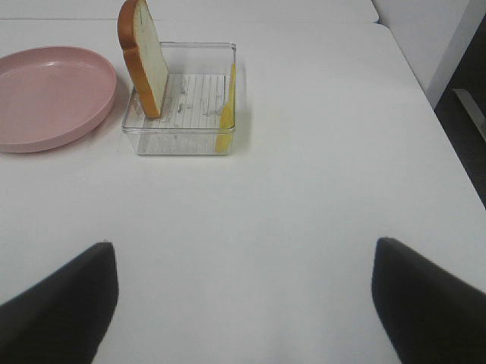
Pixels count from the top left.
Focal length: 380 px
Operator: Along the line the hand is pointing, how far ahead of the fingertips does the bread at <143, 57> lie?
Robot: 372 millimeters more.
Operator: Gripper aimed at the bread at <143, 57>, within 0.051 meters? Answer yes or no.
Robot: no
